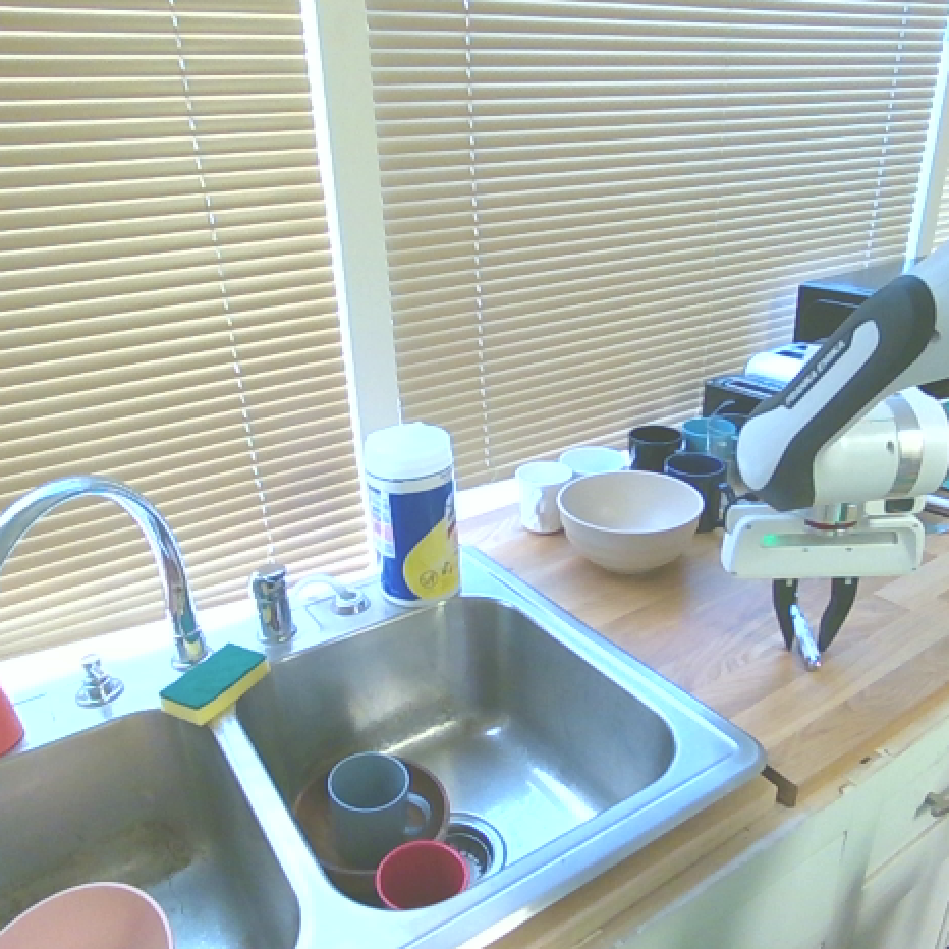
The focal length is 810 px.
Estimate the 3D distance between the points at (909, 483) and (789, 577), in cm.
20.0
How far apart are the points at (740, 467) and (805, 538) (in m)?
0.176
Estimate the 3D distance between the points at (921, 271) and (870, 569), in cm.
40.0
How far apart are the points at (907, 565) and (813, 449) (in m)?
0.290
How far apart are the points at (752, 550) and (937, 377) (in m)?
0.324
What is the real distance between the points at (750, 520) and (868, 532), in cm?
12.2
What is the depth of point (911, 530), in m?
0.821
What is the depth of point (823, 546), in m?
0.838
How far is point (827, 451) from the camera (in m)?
0.652
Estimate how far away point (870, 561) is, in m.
0.841
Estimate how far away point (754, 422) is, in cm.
70.4
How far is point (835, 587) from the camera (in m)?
0.869
